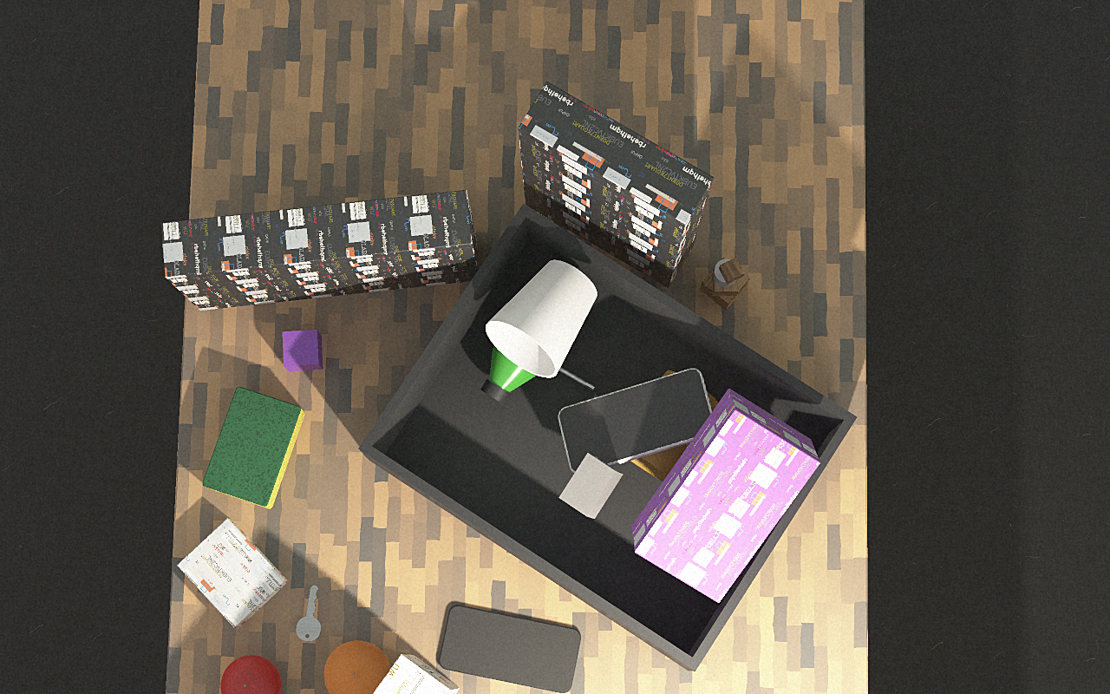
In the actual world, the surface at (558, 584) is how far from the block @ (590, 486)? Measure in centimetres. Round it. 14
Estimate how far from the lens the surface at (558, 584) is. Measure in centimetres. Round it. 207
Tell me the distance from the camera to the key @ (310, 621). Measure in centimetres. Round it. 208
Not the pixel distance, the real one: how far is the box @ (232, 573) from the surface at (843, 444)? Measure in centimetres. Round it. 65
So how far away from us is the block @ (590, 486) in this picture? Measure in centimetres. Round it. 198
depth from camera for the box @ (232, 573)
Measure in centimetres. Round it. 207
